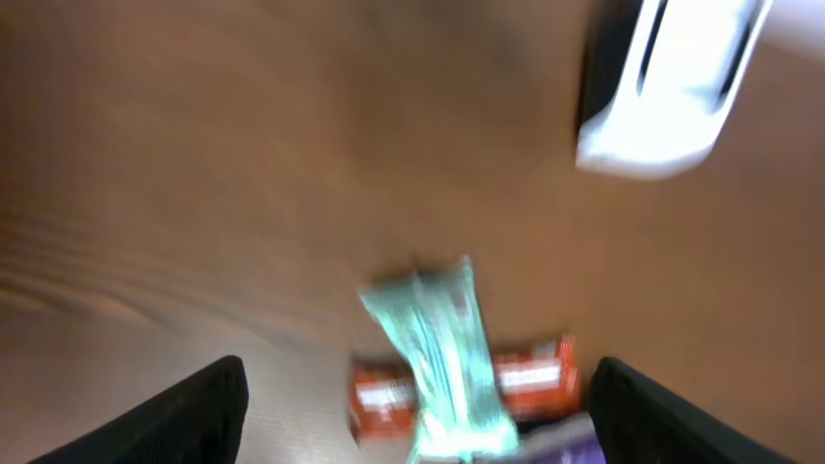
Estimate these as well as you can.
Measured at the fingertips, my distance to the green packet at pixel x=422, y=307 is eighteen centimetres.
